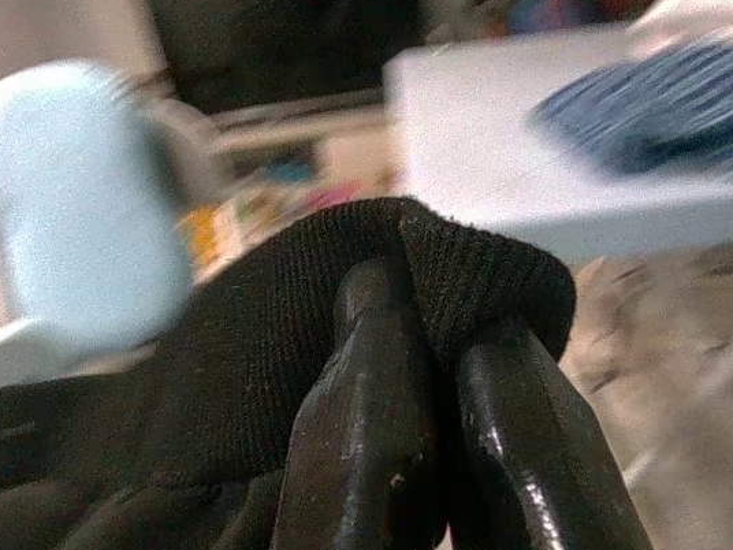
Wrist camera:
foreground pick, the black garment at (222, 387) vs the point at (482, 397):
The point at (482, 397).
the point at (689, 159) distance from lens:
43.2 cm.
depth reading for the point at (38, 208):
88.2 cm.
